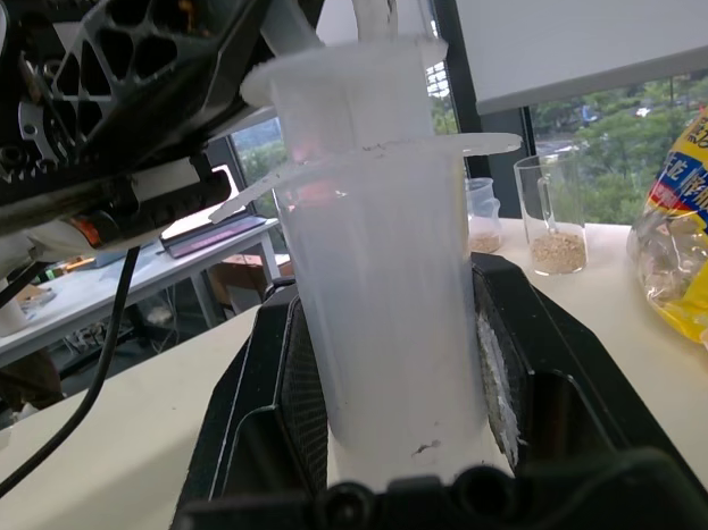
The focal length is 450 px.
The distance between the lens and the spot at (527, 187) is 18.7 inches.
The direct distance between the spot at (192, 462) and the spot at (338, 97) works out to 2.2 inches.
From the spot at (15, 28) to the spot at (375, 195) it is 3.7 inches.
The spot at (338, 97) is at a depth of 2.8 inches.
